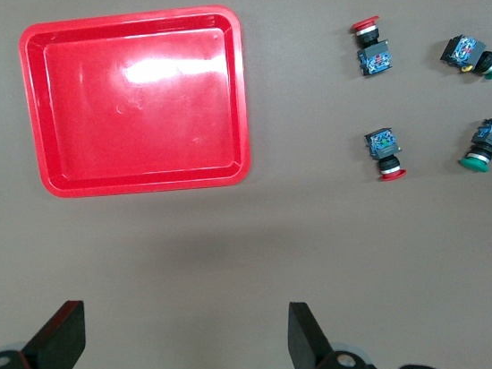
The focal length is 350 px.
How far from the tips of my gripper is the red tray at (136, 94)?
0.440 m.
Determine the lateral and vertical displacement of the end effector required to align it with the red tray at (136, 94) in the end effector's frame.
Left by 0.105 m; up by 0.160 m.
